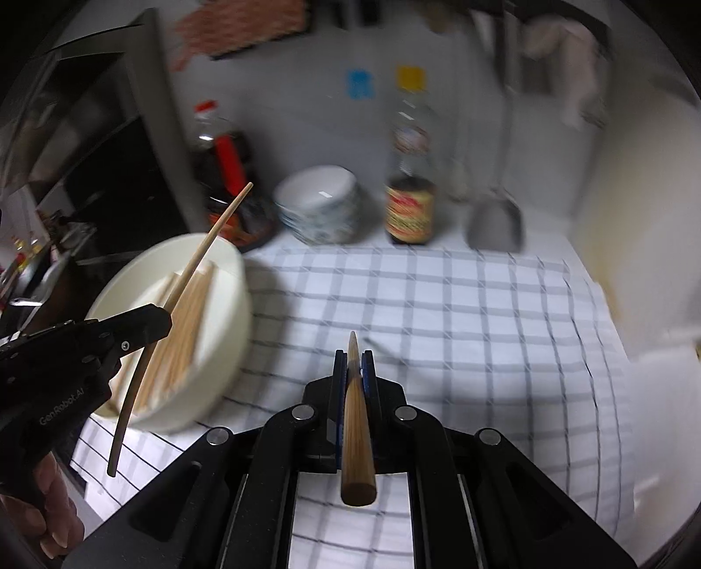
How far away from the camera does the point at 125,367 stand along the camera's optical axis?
259 mm

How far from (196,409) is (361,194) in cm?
39.3

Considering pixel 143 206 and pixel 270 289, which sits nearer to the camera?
pixel 270 289

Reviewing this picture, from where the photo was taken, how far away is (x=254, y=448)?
0.062m

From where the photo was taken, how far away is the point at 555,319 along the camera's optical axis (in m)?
0.279

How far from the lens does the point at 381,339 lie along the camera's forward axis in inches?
11.62

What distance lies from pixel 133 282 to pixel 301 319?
30.2 centimetres

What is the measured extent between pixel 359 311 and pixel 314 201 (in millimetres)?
153

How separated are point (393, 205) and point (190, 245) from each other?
30.2 cm

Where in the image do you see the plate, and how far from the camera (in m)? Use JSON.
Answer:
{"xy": [228, 280], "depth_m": 0.347}

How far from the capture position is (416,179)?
0.317 meters

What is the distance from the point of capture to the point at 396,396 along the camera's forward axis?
9.2 centimetres

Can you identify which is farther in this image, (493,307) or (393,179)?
(393,179)

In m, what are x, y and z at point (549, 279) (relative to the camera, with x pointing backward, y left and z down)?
(-0.303, -0.276, -0.027)

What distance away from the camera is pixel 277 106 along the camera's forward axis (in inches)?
12.98

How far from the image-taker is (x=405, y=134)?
0.265 metres

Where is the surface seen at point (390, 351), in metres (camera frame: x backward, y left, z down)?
(-0.284, -0.041, 0.057)

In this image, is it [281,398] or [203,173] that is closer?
[281,398]
